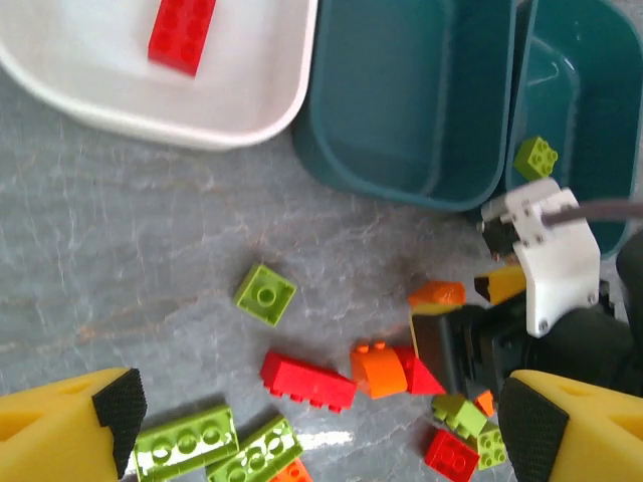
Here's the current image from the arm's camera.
Operator: In image coordinates, is the end effector's position left of the square lime brick seen at x=265, y=294? Yes or no?
Robot: No
Operator: Please state how far the long red brick seen at x=307, y=380 has to travel left/right, up/down and forward/back, in directions relative to the camera, to get to the square lime brick seen at x=265, y=294. (in millimeters)
Robot: 30 mm left, 58 mm up, 5 mm forward
